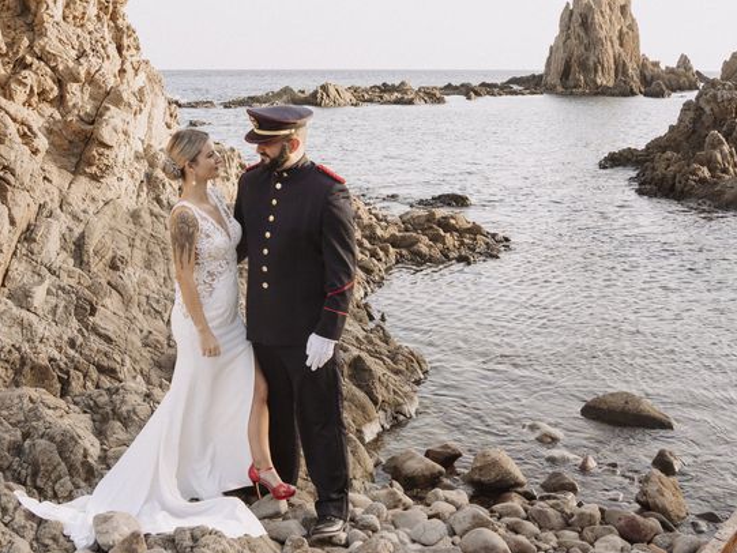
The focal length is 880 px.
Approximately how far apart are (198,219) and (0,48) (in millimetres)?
5013

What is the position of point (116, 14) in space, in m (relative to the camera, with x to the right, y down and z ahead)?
(-3.27, -3.40, 11.30)

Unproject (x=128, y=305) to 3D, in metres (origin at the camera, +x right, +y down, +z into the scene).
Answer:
(-2.49, 0.30, 9.11)

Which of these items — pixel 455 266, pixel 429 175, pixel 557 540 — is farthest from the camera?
pixel 429 175

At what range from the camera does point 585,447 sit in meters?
11.0

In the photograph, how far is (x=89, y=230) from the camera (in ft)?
30.0

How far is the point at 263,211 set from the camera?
5.67 m

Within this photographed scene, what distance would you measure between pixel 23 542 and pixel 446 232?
19259mm

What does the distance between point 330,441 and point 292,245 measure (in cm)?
134

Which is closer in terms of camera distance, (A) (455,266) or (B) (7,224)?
(B) (7,224)

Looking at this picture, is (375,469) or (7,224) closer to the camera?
(7,224)

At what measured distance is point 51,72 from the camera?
9621 mm

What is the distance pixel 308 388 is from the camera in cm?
576

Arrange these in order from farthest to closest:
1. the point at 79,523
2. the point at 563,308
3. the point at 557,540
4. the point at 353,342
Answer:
the point at 563,308 → the point at 353,342 → the point at 557,540 → the point at 79,523

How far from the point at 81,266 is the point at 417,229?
15259 mm

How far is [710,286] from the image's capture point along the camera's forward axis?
1931 centimetres

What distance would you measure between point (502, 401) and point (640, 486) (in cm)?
305

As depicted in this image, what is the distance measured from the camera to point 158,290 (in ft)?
31.1

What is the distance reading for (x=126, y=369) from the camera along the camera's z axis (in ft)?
27.6

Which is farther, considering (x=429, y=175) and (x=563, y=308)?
(x=429, y=175)

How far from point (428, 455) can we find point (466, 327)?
18.8 ft

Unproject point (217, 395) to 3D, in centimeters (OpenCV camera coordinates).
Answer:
(-102, 81, 595)

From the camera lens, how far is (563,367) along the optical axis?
13.8 meters
